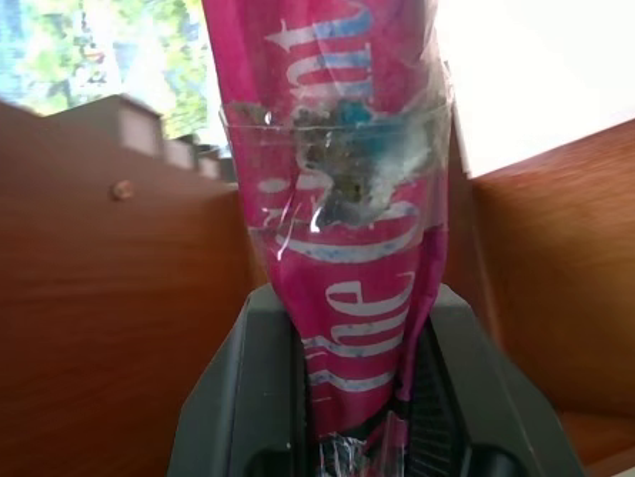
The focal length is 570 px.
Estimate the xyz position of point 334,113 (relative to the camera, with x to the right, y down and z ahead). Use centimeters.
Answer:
(0.2, -1.4, 6.2)

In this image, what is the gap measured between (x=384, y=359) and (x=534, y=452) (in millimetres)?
20

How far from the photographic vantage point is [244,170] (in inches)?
2.59

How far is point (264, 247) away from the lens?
0.069 m

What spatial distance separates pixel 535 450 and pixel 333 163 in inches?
1.53

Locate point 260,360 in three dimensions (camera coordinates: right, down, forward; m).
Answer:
(-0.007, 0.015, 0.070)

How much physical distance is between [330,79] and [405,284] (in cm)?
2.6

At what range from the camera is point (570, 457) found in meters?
0.063

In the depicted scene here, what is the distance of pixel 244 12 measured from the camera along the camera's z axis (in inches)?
2.39

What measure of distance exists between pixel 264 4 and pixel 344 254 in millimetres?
29

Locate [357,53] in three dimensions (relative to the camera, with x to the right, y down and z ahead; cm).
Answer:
(0.4, -2.0, 6.1)

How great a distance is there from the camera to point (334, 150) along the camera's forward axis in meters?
0.063

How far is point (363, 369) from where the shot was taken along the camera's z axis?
0.072 metres

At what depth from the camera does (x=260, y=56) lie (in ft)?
0.202

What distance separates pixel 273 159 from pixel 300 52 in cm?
1.2

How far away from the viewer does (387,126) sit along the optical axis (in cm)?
6.3

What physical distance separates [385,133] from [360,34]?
0.011 metres

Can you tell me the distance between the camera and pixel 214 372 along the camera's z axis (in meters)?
0.070
